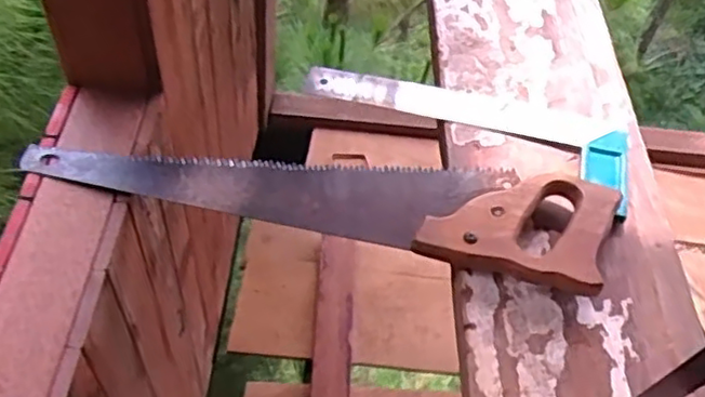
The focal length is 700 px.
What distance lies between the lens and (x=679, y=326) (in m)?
0.546

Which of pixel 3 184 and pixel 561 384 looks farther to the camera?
pixel 3 184

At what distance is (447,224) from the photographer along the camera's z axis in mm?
558

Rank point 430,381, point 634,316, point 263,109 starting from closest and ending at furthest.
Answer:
point 634,316 → point 430,381 → point 263,109

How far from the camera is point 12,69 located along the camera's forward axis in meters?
1.299

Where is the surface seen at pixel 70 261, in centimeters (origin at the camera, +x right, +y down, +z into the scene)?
(-22.4, 5.0, 55.3)

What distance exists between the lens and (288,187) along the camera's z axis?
23.07 inches

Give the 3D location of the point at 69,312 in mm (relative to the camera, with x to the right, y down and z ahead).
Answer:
(-213, 85, 524)

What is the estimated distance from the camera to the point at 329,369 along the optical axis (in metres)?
1.184

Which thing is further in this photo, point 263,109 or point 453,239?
point 263,109

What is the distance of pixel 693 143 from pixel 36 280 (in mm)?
1428

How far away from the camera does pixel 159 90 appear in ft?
2.183

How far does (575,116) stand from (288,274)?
27.80 inches

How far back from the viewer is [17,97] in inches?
52.12

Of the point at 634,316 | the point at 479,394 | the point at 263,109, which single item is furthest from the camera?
the point at 263,109

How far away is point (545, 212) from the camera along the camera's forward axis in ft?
1.935

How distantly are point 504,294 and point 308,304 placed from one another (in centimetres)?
72.2

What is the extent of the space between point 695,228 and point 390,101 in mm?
1004

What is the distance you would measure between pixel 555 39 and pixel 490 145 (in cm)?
17.1

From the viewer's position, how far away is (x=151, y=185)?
0.589 meters

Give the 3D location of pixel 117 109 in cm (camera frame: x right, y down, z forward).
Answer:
(-22.1, -8.3, 65.6)

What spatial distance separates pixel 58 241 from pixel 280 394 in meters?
0.667

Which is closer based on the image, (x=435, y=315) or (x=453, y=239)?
(x=453, y=239)
